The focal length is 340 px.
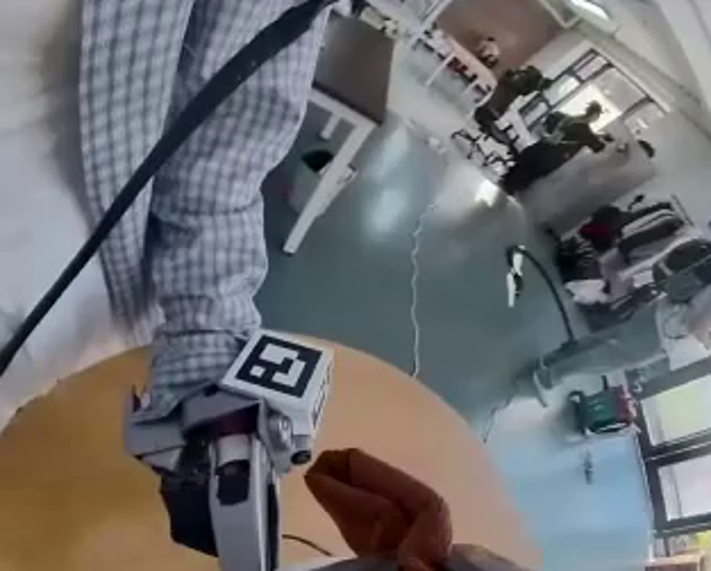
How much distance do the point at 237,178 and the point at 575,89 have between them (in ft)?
20.301

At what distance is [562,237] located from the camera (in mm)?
4064

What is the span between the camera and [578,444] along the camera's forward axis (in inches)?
79.23

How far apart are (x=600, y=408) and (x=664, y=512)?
1.681m

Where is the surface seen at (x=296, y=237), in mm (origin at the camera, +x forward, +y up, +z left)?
(1576, 211, 258)

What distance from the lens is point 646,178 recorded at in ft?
10.911

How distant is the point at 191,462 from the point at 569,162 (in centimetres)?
500.9

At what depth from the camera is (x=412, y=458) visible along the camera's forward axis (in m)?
0.507

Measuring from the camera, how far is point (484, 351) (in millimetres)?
2013

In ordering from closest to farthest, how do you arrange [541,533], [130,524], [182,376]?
1. [182,376]
2. [130,524]
3. [541,533]

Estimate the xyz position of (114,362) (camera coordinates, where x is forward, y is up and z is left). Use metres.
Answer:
(0.389, -0.076, 0.299)

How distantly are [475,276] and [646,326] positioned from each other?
1207 mm

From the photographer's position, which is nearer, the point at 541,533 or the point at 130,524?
the point at 130,524

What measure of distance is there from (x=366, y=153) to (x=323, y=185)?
4.552 ft

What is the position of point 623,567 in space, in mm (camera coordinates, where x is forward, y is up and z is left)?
(1522, -2100, -2068)

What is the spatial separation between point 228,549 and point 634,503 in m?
3.638

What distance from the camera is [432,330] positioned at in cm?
186.4

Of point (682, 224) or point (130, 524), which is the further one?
point (682, 224)

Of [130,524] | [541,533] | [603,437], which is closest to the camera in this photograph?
[130,524]

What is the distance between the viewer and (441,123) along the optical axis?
4125 mm

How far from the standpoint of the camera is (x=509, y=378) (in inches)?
78.44

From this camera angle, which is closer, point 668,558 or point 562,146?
point 668,558

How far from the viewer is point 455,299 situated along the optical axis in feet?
7.026
